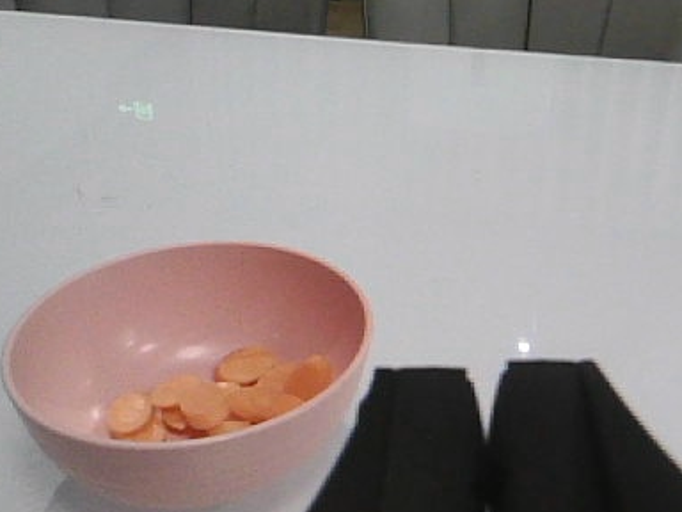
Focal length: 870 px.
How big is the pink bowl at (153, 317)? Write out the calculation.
Physical span ≈ 12.1 cm
Edge pixels: (2, 376), (359, 376)
Span in the image = 359 - 2 = 357 px
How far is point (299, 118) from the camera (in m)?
0.70
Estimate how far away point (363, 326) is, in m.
0.35
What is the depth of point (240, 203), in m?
0.56
